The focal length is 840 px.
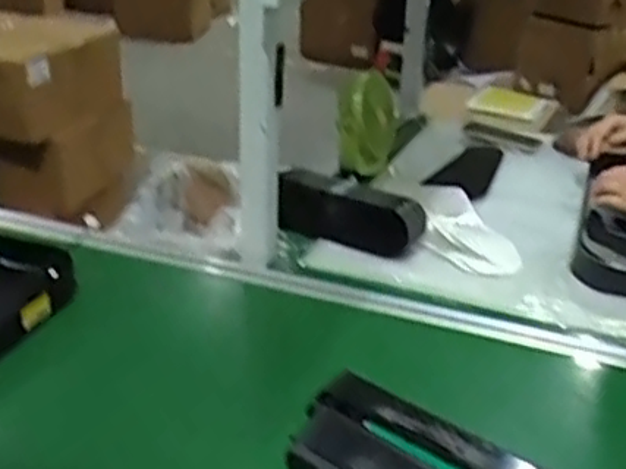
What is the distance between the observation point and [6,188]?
2365 millimetres

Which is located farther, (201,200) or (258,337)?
(201,200)

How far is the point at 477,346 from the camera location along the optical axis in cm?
105.2

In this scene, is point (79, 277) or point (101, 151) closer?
point (79, 277)

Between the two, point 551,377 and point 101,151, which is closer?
point 551,377

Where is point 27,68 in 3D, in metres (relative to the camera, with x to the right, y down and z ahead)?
(-0.748, -0.435, 2.230)

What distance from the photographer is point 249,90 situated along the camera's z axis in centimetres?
106.8

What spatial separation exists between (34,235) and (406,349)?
516mm

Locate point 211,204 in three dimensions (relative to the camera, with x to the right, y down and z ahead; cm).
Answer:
(-28.0, -8.3, 234.4)

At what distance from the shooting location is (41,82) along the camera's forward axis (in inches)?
89.26

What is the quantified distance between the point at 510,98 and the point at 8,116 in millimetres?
1512

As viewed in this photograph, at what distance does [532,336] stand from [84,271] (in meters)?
0.570

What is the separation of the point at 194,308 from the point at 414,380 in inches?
11.83

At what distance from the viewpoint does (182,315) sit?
1.066 m

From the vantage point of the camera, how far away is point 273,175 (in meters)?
1.143

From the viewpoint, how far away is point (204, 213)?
7.686 ft

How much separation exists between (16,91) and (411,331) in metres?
1.560

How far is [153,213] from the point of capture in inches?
82.24

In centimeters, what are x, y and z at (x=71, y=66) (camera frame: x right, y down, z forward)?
(-65.5, -45.5, 230.6)

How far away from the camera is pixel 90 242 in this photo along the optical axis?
1163 mm

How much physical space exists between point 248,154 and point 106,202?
1.550m
